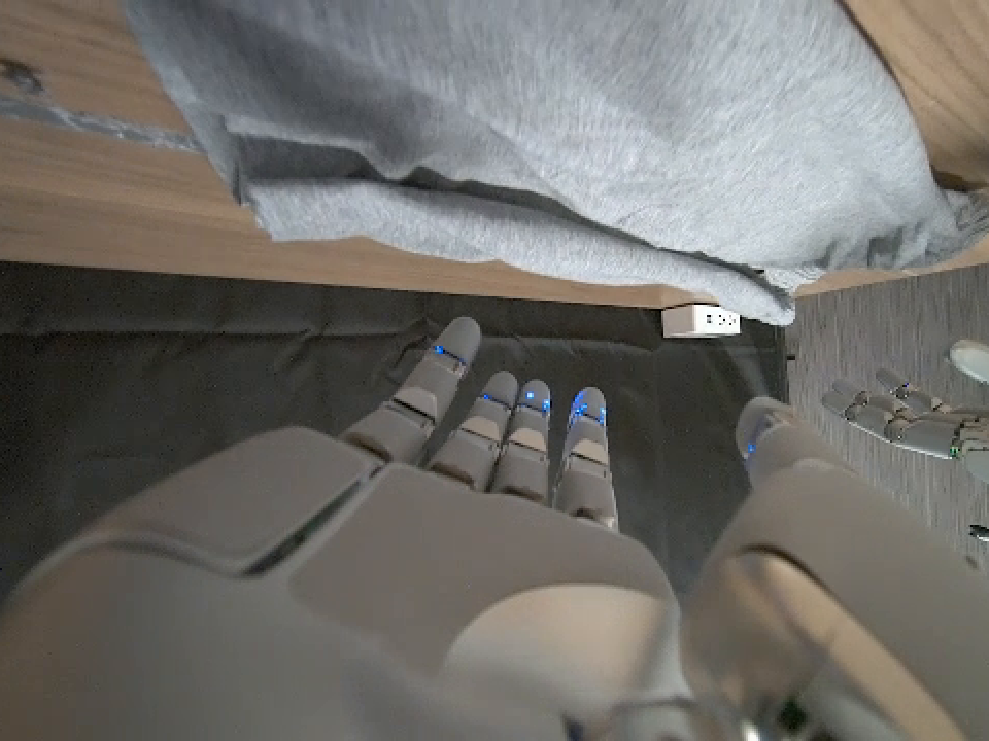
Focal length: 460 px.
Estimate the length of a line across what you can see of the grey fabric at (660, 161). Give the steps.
Actual size ≈ 33.5 cm
Endpoints: (213, 161), (926, 161)
Size in the image = 926 - 213 = 713 px
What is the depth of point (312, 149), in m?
0.20
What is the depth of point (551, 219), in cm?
27.2
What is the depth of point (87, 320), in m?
0.37
